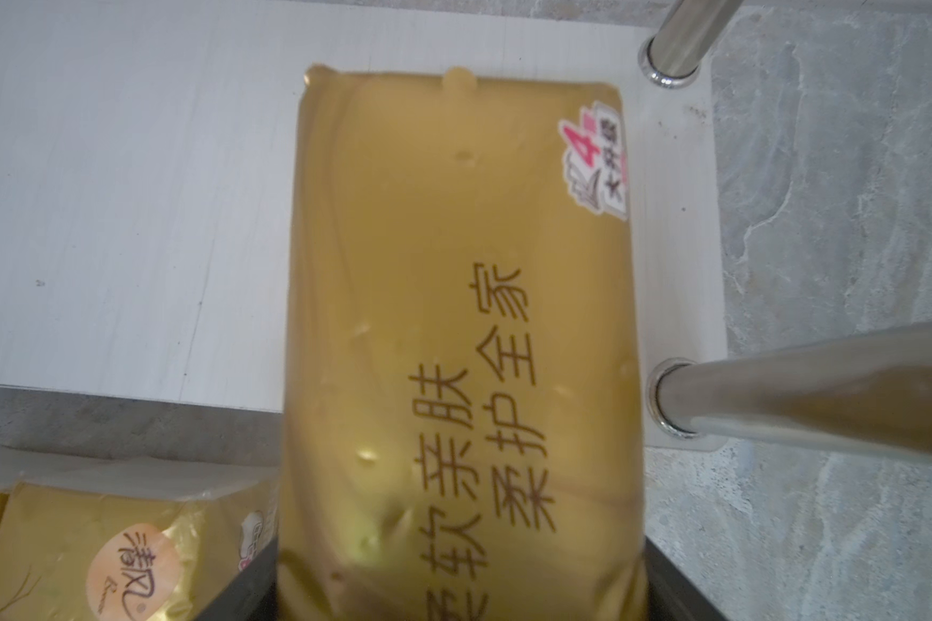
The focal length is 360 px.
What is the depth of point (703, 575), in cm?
20.0
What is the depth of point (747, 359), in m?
0.115
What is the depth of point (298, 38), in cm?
19.0
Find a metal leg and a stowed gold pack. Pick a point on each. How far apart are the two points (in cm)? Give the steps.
Metal leg: pixel (708, 2), depth ≈ 15.0 cm
Stowed gold pack: pixel (127, 542), depth ≈ 13.5 cm
Gap across the image ≈ 30.5 cm
Depth gap = 15.0 − 13.5 = 1.5 cm
Distance = √(gap across the image² + depth gap²) = √(30.5² + 1.5²) = 30.5 cm
